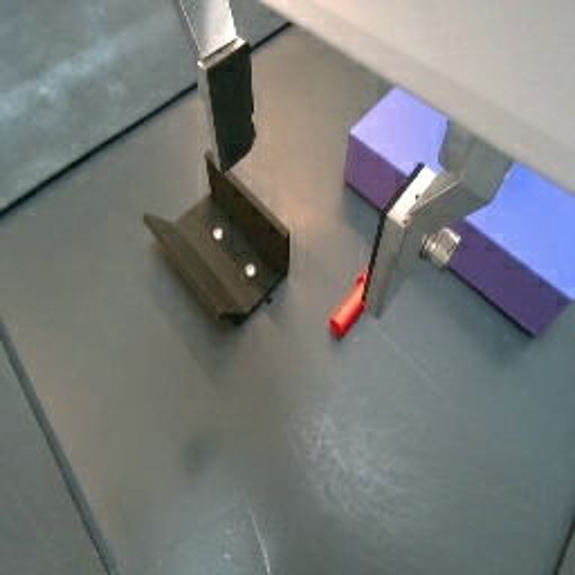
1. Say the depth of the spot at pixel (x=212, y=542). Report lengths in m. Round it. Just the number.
0.25
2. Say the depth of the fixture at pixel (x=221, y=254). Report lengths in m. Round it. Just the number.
0.36
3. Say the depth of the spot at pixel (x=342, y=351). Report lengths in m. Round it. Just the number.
0.32
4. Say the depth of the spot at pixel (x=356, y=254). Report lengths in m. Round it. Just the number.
0.37
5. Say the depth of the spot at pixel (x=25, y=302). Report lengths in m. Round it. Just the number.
0.34
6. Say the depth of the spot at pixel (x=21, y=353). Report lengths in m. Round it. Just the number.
0.32
